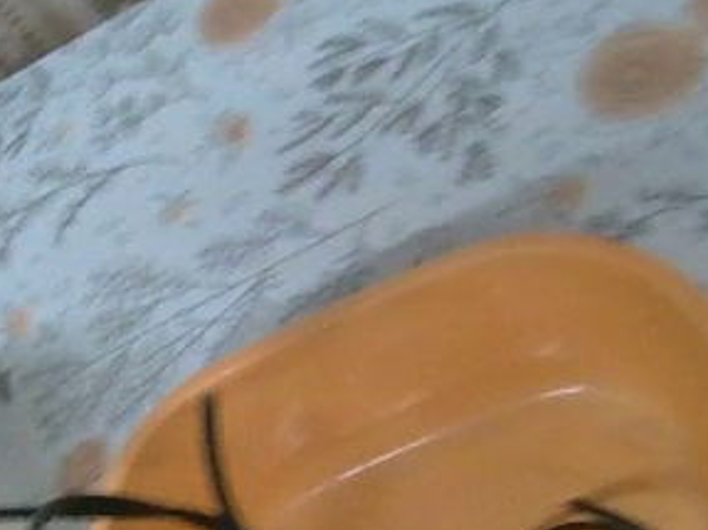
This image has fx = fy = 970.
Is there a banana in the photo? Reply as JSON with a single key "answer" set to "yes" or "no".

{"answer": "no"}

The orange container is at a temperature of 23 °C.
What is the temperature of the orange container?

The orange container is at 23 °C.

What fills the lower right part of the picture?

It is a plastic tray or shallow container with rounded corners.

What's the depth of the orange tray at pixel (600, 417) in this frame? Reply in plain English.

The estimated depth of the orange tray at pixel (600, 417) from the camera is 26.9 centimetres.

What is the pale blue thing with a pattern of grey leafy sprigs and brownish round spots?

It is a patterned cloth or covering spread over the surface.

